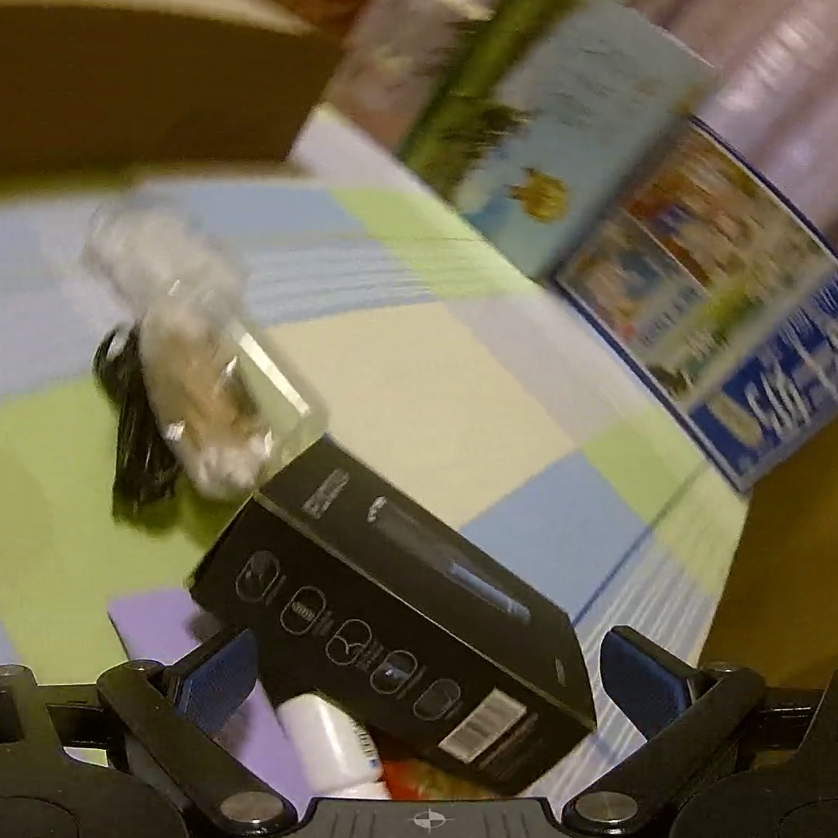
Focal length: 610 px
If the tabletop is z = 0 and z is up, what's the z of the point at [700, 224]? Its height is 14.9 centimetres.
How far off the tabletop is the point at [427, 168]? Its height is 2.1 centimetres.
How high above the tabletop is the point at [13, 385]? Its height is 0.0 centimetres.
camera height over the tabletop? It's 18.6 centimetres up.
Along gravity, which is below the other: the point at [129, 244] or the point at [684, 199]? The point at [129, 244] is lower.
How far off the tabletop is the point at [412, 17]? It's 14.9 centimetres up.
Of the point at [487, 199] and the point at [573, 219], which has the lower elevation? It's the point at [487, 199].
